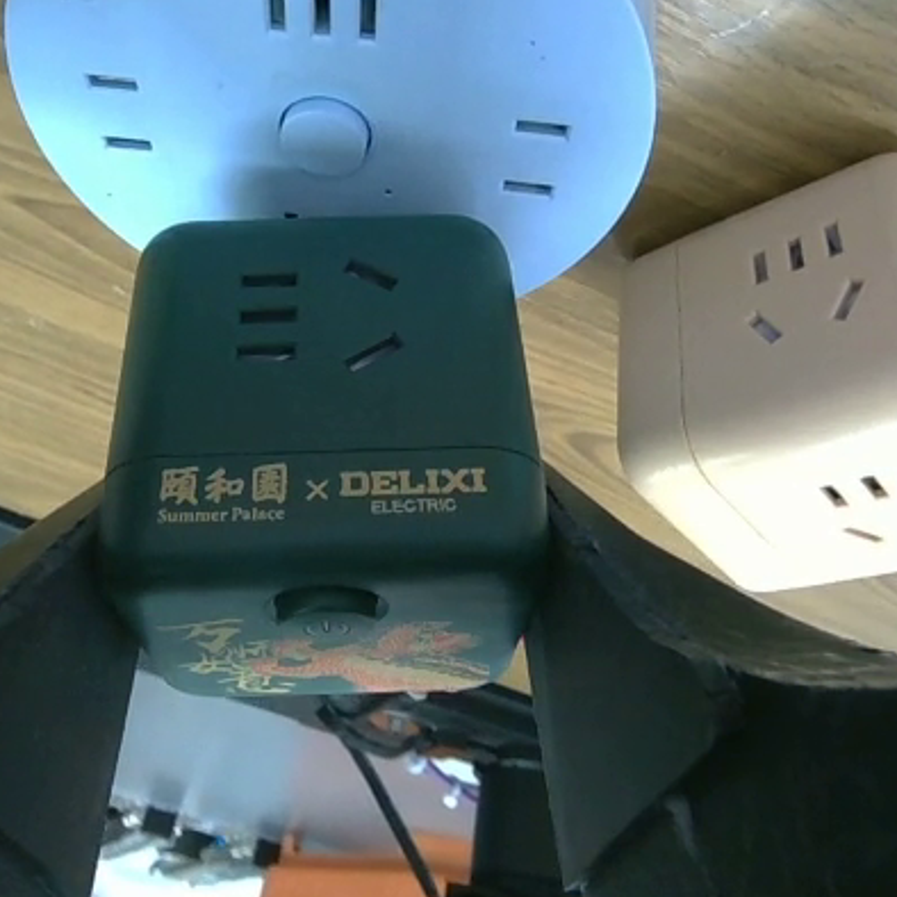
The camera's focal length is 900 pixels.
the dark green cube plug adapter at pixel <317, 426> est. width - 5.4 centimetres.
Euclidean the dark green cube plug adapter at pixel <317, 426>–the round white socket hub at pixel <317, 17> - 5.8 centimetres.
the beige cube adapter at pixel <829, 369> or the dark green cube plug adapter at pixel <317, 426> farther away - The beige cube adapter.
